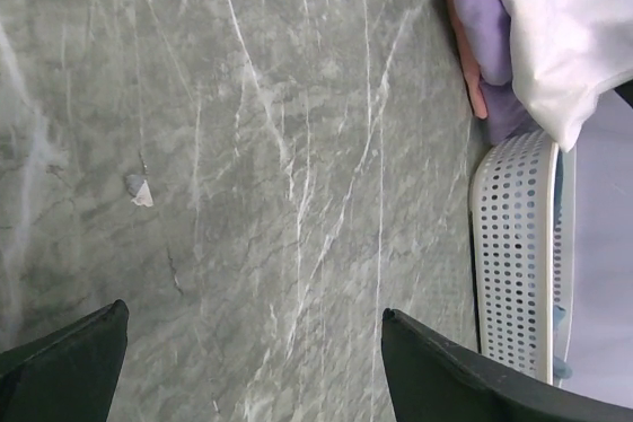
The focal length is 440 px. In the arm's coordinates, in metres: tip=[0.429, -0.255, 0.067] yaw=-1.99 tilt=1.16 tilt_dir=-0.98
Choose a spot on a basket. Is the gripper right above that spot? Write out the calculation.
Basket: pixel (524, 231)
Going straight down, the gripper lands at: (159, 305)
Error right in the image ≈ 0.421 m
Error up in the image ≈ 0.057 m
Image right, in the arm's axes = (cos(yaw), sin(yaw)) = (cos(-1.99), sin(-1.99)) = (-0.407, -0.913)
Image up, in the arm's axes = (-sin(yaw), cos(yaw)) = (0.913, -0.407)
Move = error right × image right + error up × image up = 0.421 × (-0.407, -0.913) + 0.057 × (0.913, -0.407) = (-0.119, -0.408) m
Target = tip + move = (0.429, -0.255) + (-0.119, -0.408) = (0.310, -0.663) m
Distance to move = √((-0.119)² + (-0.408)²) = 0.425 m
Lined up (within 0.02 m)? 0.425 ≥ 0.02, so no
